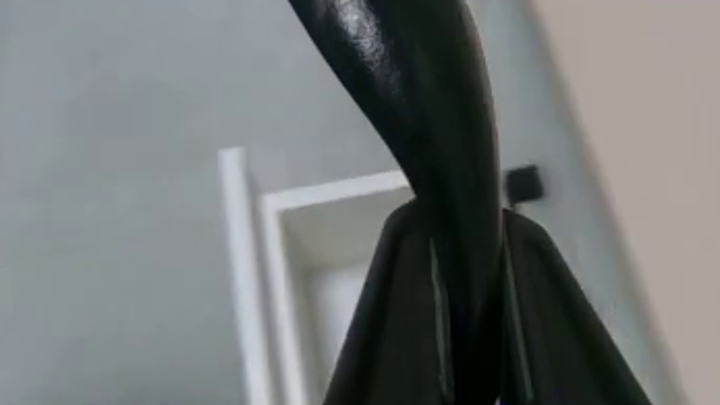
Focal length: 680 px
[INFO] the spot at pixel [185, 113] depth beyond the spot at pixel [291, 254]: 0.67 m
[INFO] the spot at pixel [113, 75] depth beyond the spot at pixel [667, 366]: 1.10 m
[INFO] direct distance the spot at pixel [25, 167]–the spot at pixel [229, 125]: 0.38 m
[INFO] the spot at pixel [229, 125] distance from viewpoint: 1.25 m
[INFO] d(the spot at pixel [291, 254], the spot at pixel [17, 331]): 0.75 m
[INFO] distance from the spot at pixel [113, 75] to the spot at pixel [185, 113]: 0.18 m
[INFO] depth to the spot at pixel [25, 167]: 1.28 m
